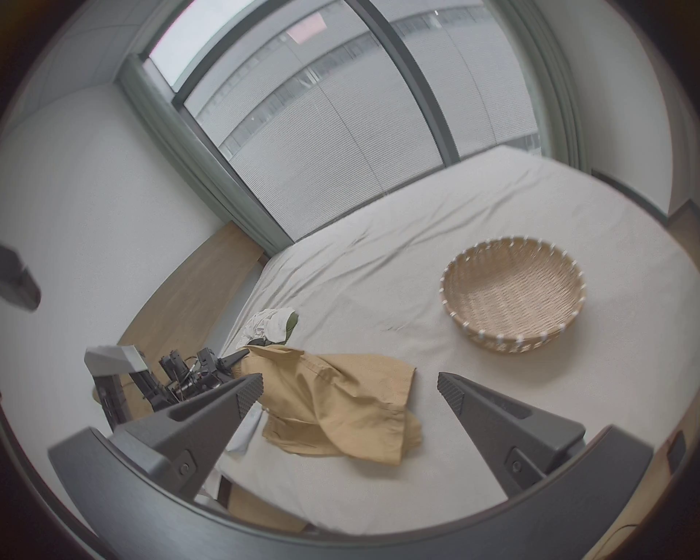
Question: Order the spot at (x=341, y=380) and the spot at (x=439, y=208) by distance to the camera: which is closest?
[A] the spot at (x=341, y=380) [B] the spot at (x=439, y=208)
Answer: [A]

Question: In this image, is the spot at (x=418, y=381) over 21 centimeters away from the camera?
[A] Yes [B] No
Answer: [A]

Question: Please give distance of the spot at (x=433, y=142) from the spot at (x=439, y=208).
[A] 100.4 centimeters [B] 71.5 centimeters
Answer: [B]

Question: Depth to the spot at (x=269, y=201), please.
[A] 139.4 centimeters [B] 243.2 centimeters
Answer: [A]

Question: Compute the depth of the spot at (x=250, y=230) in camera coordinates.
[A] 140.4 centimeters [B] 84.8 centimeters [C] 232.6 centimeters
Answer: [A]

